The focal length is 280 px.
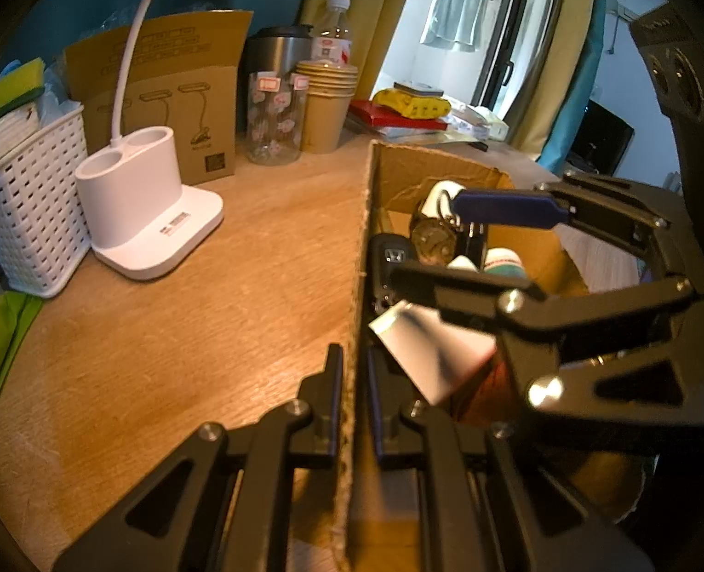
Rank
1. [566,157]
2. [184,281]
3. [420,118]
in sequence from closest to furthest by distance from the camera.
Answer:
1. [184,281]
2. [420,118]
3. [566,157]

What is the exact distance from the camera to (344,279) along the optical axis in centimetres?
18.7

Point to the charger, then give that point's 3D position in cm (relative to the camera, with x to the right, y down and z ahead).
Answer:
(427,354), at (3.1, 2.8, 10.9)

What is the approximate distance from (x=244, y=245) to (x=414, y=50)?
2.646 meters

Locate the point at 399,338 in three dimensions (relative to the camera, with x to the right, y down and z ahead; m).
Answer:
(0.019, 0.021, 0.113)

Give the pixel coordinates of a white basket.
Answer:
(32, 216)

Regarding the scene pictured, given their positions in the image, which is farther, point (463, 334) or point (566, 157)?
point (566, 157)

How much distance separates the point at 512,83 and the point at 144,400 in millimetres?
1432

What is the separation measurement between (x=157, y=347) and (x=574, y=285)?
238 millimetres

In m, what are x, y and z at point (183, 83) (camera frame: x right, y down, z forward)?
(-0.142, -0.170, 0.159)

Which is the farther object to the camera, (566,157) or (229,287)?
(566,157)

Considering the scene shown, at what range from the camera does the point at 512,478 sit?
47mm

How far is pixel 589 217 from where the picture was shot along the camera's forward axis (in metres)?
0.090

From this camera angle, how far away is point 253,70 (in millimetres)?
258

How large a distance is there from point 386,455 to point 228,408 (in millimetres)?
86

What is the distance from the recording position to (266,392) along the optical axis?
0.127 m

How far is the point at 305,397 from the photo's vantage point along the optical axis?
3.36 inches

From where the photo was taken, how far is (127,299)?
14.0 cm

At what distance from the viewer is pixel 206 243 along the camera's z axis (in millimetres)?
186

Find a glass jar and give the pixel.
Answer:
(273,120)
